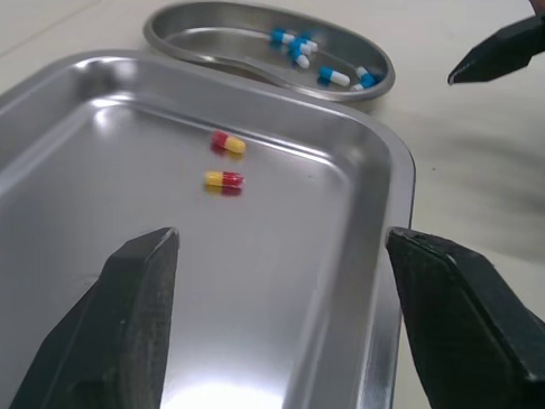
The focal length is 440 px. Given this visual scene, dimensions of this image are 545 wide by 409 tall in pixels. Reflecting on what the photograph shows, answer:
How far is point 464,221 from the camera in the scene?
24.1 centimetres

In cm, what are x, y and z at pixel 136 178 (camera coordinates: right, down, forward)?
(-7.2, -1.4, 23.1)

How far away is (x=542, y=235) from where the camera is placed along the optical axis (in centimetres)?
24.2

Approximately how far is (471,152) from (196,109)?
0.176 meters

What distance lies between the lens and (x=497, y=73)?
0.851ft

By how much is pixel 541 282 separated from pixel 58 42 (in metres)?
0.354

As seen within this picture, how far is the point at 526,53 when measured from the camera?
0.840 feet

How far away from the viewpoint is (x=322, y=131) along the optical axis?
0.257 m

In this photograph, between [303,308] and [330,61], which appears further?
[330,61]

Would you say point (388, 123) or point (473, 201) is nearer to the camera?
point (473, 201)

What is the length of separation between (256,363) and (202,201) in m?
0.091

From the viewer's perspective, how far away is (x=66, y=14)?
369mm

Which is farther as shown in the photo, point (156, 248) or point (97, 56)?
point (97, 56)

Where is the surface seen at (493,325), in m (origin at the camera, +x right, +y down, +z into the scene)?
(0.032, 0.017, 0.065)

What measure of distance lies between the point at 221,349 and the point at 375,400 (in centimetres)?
5.9

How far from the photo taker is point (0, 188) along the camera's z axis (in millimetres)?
210

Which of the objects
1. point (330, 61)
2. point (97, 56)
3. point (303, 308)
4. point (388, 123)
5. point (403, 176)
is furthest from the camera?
point (330, 61)

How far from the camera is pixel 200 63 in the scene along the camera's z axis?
0.280 metres

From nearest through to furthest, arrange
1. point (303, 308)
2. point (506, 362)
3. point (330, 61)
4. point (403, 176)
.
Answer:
point (506, 362) < point (303, 308) < point (403, 176) < point (330, 61)

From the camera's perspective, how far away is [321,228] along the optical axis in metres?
0.222

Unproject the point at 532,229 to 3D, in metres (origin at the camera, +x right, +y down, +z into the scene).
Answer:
(0.139, 0.013, 0.244)

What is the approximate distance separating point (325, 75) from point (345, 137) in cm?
9.3

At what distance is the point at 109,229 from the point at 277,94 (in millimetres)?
123
